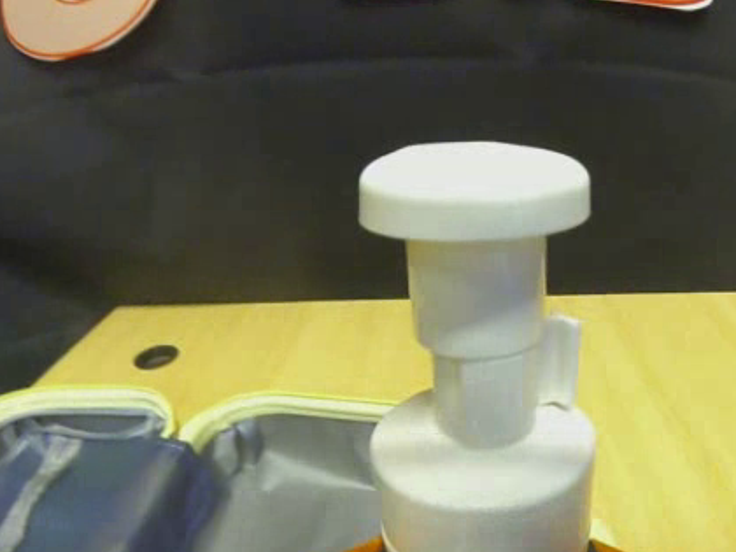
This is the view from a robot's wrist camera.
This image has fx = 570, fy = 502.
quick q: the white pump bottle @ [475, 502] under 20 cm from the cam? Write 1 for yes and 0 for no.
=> 1
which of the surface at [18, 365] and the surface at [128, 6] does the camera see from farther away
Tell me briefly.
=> The surface at [18, 365].
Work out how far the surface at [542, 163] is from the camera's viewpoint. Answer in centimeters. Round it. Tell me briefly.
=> Estimated at 9 cm.
